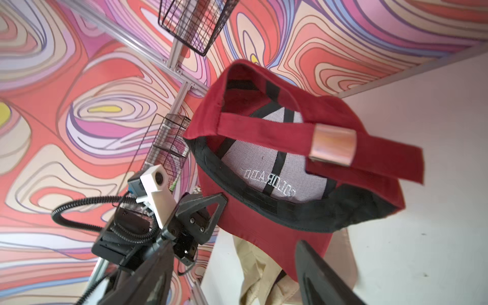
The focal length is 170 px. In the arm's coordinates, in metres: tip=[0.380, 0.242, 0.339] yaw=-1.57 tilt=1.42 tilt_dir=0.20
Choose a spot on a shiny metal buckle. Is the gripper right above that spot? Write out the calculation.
Shiny metal buckle: pixel (332, 145)
Where the gripper would land: below the picture
Error right in the picture ≈ 0.066 m
Error up in the picture ≈ 0.032 m
Picture right, in the arm's axes = (cos(yaw), sin(yaw)) = (cos(-1.57), sin(-1.57)) = (0.001, -1.000)
Picture up, in the arm's axes = (-sin(yaw), cos(yaw)) = (1.000, 0.001)
Move = error right × picture right + error up × picture up = 0.066 × (0.001, -1.000) + 0.032 × (1.000, 0.001) = (0.032, -0.066) m
New position = tip + move = (0.380, 0.242) + (0.032, -0.066) = (0.412, 0.176) m
Distance to move = √(0.032² + (-0.066)²) = 0.073 m
Lined up (within 0.02 m)? 0.073 ≥ 0.02, so no
